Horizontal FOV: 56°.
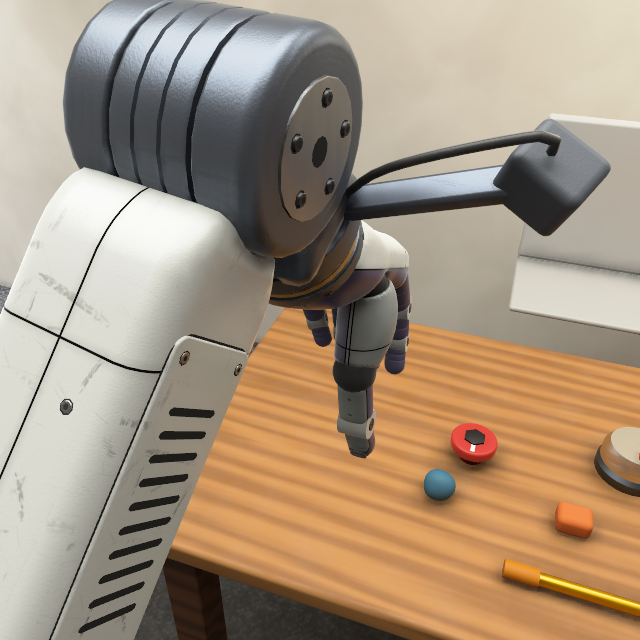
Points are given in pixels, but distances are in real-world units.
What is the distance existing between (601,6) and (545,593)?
4.430 feet

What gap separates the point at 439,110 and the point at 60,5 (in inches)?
48.53

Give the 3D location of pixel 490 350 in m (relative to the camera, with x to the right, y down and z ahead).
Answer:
(0.313, 0.056, 1.101)

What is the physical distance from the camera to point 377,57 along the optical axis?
165.3 centimetres

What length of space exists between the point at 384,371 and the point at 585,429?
1.086ft

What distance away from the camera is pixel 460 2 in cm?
151.8

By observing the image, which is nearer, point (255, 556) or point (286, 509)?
point (255, 556)

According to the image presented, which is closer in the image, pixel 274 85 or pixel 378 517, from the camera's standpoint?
pixel 274 85

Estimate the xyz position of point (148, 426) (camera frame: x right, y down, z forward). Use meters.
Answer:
(-0.045, 0.028, 0.158)

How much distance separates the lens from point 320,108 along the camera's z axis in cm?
16.9

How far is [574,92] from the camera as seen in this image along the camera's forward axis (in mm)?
1541

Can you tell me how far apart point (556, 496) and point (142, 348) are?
0.80 meters

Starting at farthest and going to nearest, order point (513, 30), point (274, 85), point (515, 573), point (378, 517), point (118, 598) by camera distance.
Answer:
1. point (513, 30)
2. point (378, 517)
3. point (515, 573)
4. point (118, 598)
5. point (274, 85)

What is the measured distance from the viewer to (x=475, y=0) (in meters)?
1.50

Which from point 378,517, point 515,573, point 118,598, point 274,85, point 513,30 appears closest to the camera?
point 274,85

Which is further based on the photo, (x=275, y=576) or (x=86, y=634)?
(x=275, y=576)

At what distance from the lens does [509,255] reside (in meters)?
1.83

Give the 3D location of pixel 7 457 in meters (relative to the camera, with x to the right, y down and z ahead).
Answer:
(-0.083, 0.036, 0.159)

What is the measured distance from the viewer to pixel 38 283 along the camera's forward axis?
165 millimetres

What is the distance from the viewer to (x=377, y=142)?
1.78m

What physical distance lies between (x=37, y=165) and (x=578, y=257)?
193.4cm

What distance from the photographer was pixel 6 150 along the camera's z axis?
2265 millimetres

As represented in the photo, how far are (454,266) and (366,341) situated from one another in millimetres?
1677
